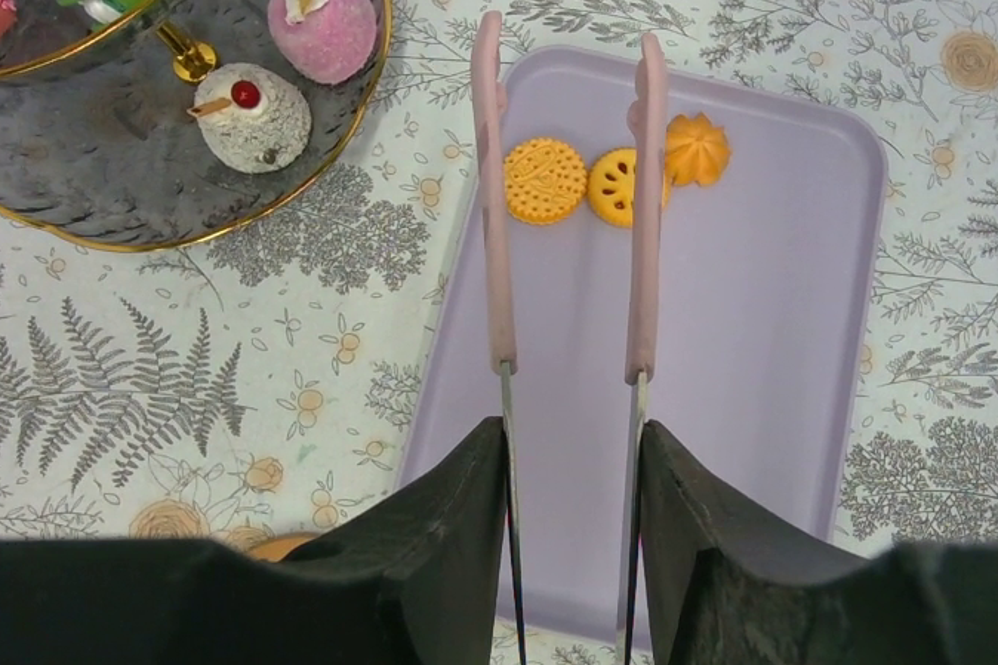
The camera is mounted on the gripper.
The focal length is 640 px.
To line up the gripper with the pink cake, which way, left or right, should the pink cake be moved in the camera's view?
right
Suppose a robot must pull the pink cake, not push it, so it ends up further off-centre in the image. Which side of the pink cake should the gripper hold, right or left?
left
